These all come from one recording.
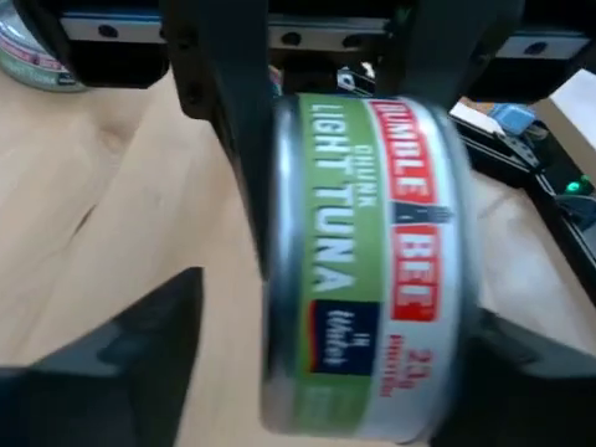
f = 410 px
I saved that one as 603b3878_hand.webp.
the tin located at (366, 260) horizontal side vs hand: Right
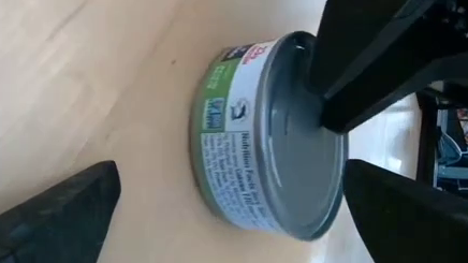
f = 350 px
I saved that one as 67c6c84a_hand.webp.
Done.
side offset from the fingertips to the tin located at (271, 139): Right: 1.6 cm
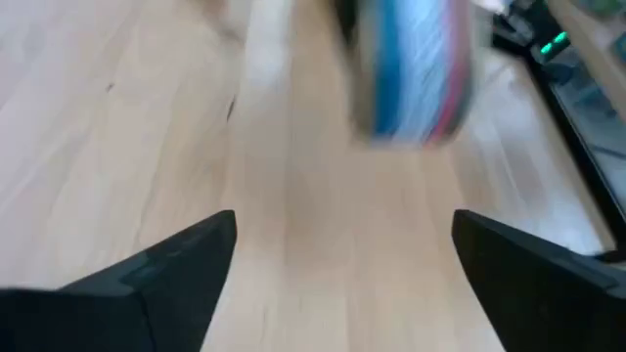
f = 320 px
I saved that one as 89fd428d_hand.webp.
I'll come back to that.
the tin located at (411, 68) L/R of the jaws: Right
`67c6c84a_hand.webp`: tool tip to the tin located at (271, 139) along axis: 1.2 cm
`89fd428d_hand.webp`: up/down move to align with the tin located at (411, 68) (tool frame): Up: 5.1 cm
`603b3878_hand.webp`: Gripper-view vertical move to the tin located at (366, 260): Up
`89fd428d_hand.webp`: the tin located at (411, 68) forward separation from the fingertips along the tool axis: 3.6 cm
